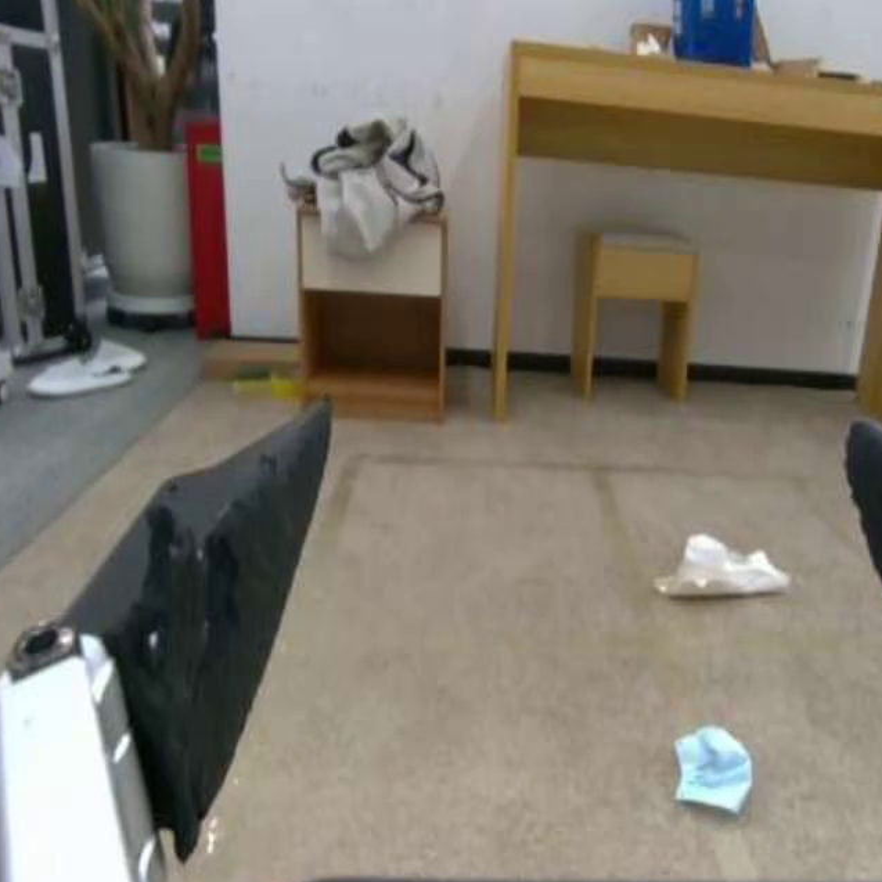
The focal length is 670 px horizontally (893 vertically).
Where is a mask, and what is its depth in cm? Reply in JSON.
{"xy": [715, 767], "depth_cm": 90.6}
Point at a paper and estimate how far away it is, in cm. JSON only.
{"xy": [720, 568], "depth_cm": 126.8}
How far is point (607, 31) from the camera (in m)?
2.19
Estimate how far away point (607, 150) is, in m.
2.19
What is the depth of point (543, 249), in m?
2.35
